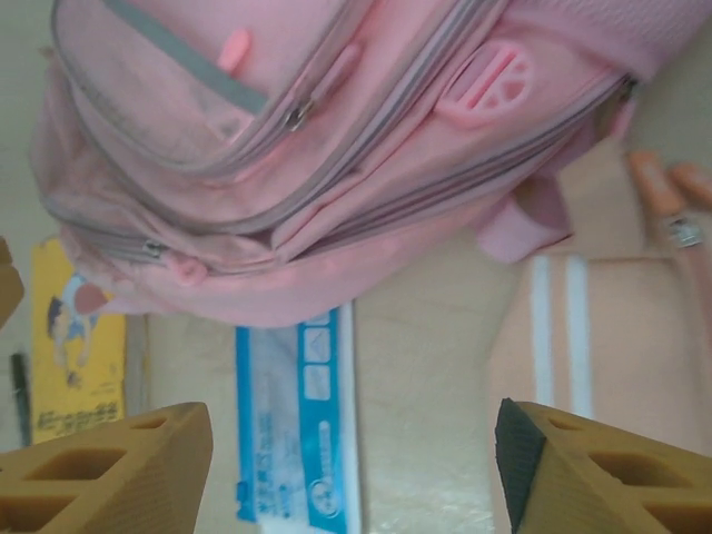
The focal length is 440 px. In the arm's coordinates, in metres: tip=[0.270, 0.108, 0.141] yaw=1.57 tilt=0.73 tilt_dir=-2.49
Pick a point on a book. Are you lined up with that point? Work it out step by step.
Book: pixel (72, 335)
Where the gripper would land if it went straight down: (490, 364)
Gap right in the picture ≈ -0.325 m
Gap up in the picture ≈ 0.008 m
Picture right, in the arm's axes = (cos(yaw), sin(yaw)) = (cos(1.57), sin(1.57)) = (0.001, 1.000)
Picture up, in the arm's axes = (-sin(yaw), cos(yaw)) = (-1.000, 0.001)
Move = gap right × picture right + gap up × picture up = -0.325 × (0.001, 1.000) + 0.008 × (-1.000, 0.001) = (-0.008, -0.325) m
Target = tip + move = (0.270, 0.108) + (-0.008, -0.325) = (0.262, -0.217) m
Distance to move = √((-0.008)² + (-0.325)²) = 0.325 m
Lined up (within 0.02 m)? 0.325 ≥ 0.02, so no
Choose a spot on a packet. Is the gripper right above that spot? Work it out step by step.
Packet: pixel (295, 423)
Where the gripper would land if it went straight down: (490, 364)
Gap right in the picture ≈ -0.111 m
Gap up in the picture ≈ -0.039 m
Picture right, in the arm's axes = (cos(yaw), sin(yaw)) = (cos(1.57), sin(1.57)) = (0.001, 1.000)
Picture up, in the arm's axes = (-sin(yaw), cos(yaw)) = (-1.000, 0.001)
Move = gap right × picture right + gap up × picture up = -0.111 × (0.001, 1.000) + (-0.039) × (-1.000, 0.001) = (0.039, -0.111) m
Target = tip + move = (0.270, 0.108) + (0.039, -0.111) = (0.309, -0.003) m
Distance to move = √(0.039² + (-0.111)²) = 0.118 m
Lined up (within 0.02 m)? 0.118 ≥ 0.02, so no
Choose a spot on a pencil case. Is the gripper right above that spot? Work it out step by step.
Pencil case: pixel (601, 323)
Where the gripper would land if it went straight down: (490, 364)
Gap right in the picture ≈ 0.047 m
Gap up in the picture ≈ 0.019 m
Picture right, in the arm's axes = (cos(yaw), sin(yaw)) = (cos(1.57), sin(1.57)) = (0.001, 1.000)
Picture up, in the arm's axes = (-sin(yaw), cos(yaw)) = (-1.000, 0.001)
Move = gap right × picture right + gap up × picture up = 0.047 × (0.001, 1.000) + 0.019 × (-1.000, 0.001) = (-0.019, 0.047) m
Target = tip + move = (0.270, 0.108) + (-0.019, 0.047) = (0.251, 0.155) m
Distance to move = √((-0.019)² + 0.047²) = 0.051 m
Lined up (within 0.02 m)? 0.051 ≥ 0.02, so no
